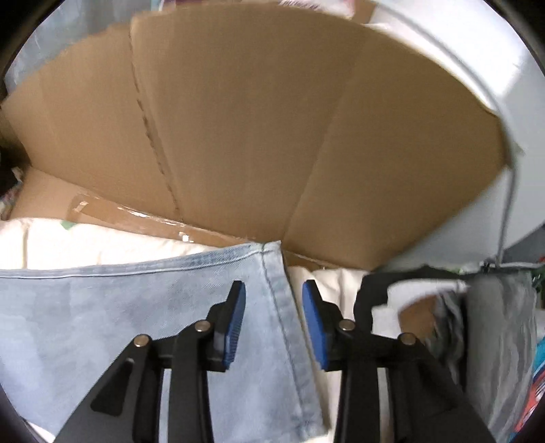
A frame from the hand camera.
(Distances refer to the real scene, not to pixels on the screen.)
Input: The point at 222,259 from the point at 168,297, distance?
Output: 0.066 m
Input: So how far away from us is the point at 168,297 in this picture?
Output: 0.173 m
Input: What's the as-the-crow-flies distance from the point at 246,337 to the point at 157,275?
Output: 0.104 m
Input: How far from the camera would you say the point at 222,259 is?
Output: 0.199 m
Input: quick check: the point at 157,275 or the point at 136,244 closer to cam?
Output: The point at 157,275
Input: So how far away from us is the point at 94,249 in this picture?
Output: 0.189 m
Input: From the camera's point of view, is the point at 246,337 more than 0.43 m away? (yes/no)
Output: No
